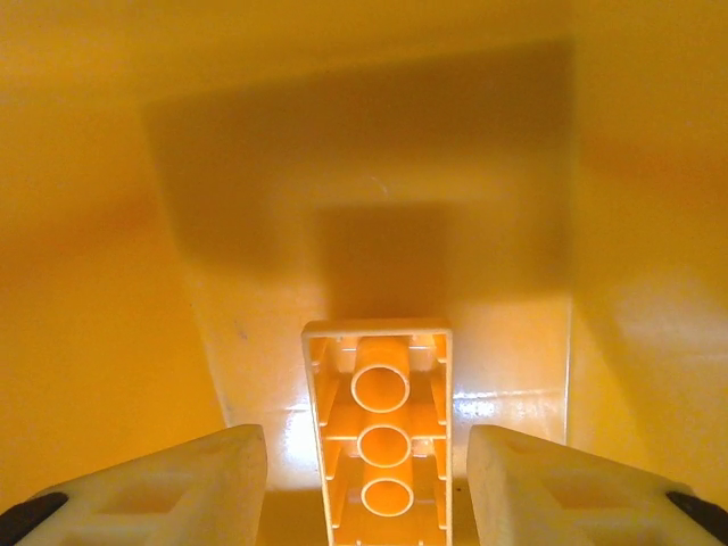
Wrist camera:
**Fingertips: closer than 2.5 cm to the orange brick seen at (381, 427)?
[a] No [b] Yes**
[b] Yes

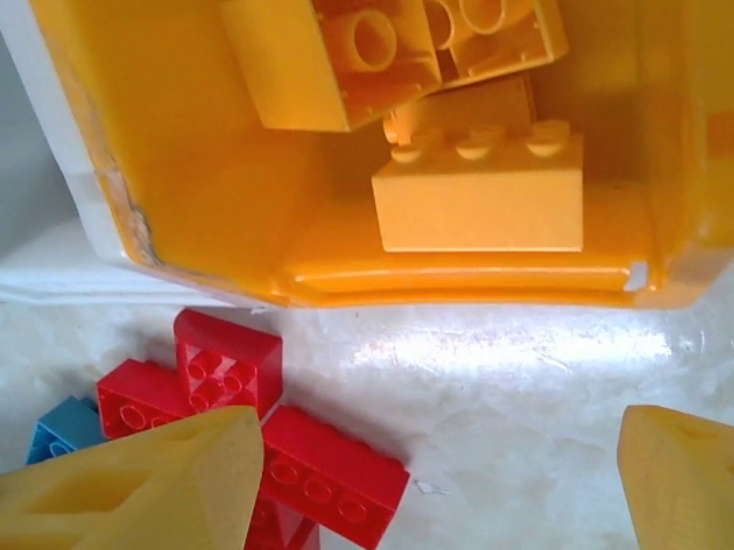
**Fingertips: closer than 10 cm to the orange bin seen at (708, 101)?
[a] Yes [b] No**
[a] Yes

